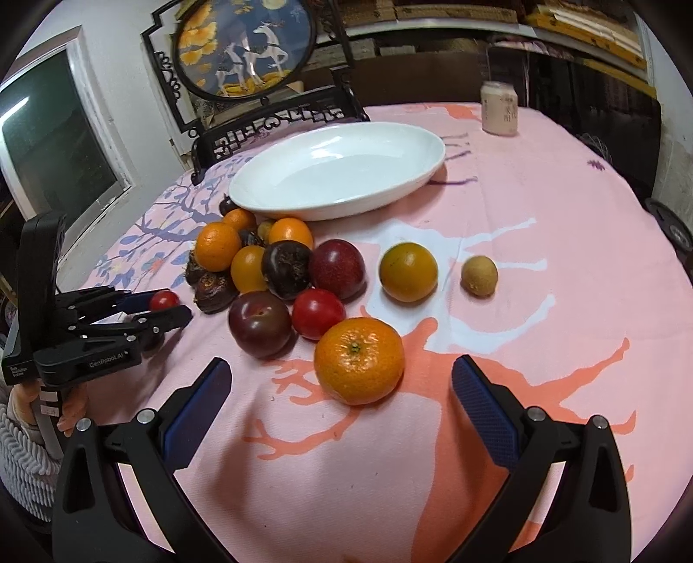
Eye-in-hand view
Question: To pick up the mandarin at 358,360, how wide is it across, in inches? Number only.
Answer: 1.7

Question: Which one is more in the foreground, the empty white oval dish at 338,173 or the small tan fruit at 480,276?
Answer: small tan fruit

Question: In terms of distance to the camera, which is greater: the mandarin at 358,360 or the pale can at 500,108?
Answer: pale can

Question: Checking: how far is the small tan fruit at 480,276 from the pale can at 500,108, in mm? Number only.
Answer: 349

